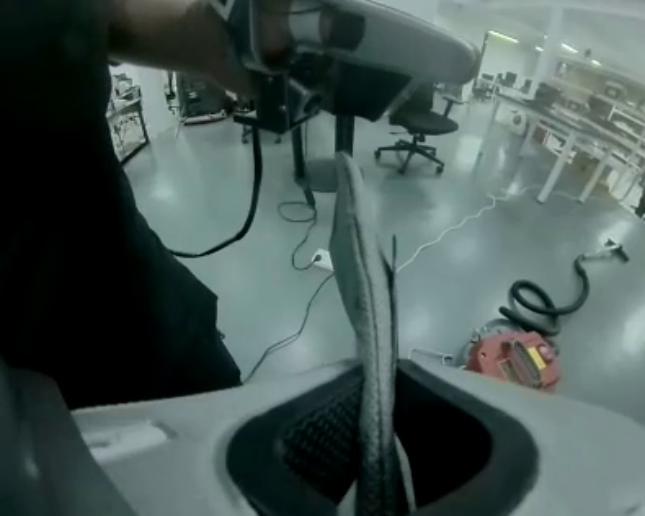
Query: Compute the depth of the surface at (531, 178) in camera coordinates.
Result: 1.92 m.
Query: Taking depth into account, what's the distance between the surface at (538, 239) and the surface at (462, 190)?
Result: 0.74 m.
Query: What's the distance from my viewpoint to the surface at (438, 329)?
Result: 0.99 m.
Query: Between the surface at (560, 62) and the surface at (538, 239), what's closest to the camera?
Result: The surface at (538, 239).
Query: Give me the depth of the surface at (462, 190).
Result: 1.76 m.
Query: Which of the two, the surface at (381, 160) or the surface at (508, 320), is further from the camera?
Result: The surface at (381, 160).
